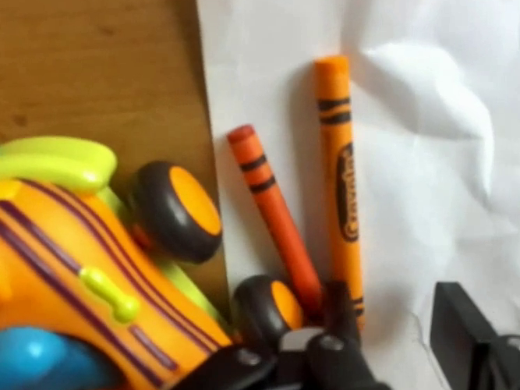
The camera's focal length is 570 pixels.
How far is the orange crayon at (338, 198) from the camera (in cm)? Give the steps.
Real size ~ 6.3 cm
Endpoints: (330, 56), (344, 281)
Size in the image = sqrt((344 - 330)**2 + (281 - 56)**2) = 225 px
Distance = focal length * real size / size in the image = 570 * 6.3 / 225 = 16.0 cm
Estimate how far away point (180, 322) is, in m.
0.138
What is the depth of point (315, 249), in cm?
16.8
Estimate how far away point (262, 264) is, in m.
0.169
